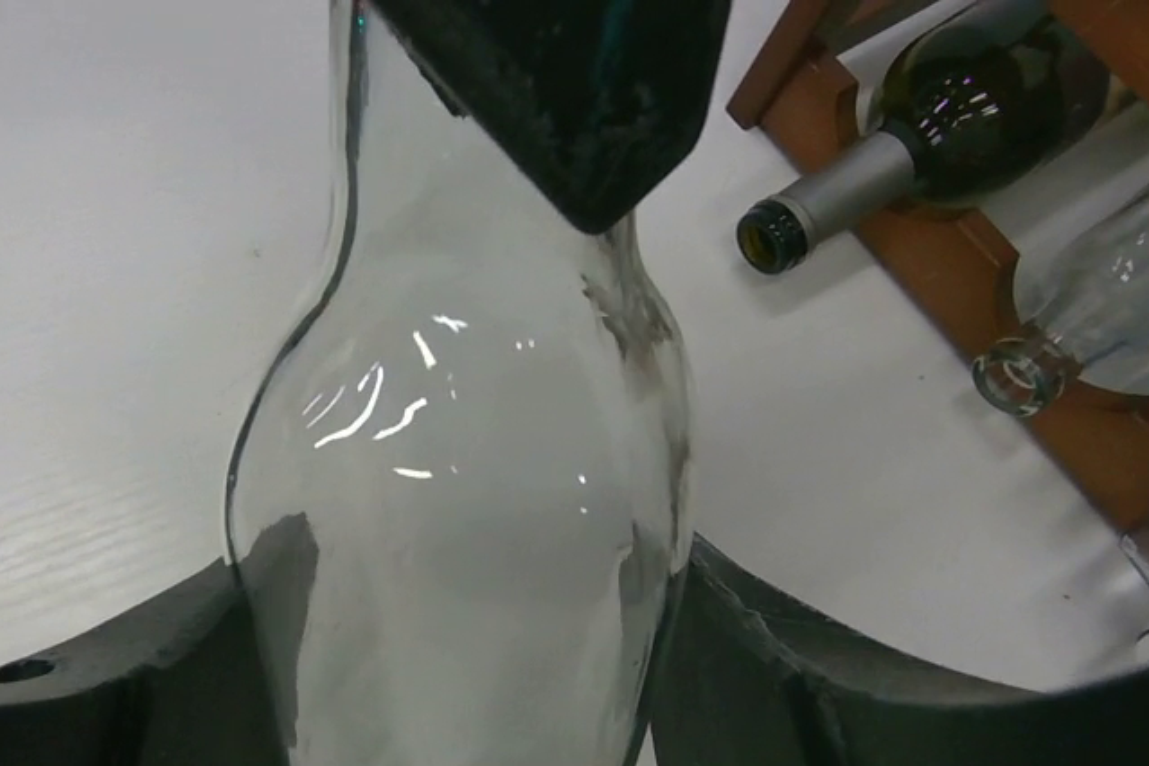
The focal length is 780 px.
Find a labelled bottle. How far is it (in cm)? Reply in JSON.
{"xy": [1144, 286], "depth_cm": 28.9}
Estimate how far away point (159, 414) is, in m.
0.27
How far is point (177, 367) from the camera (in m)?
0.28
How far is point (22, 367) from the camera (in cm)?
27.2
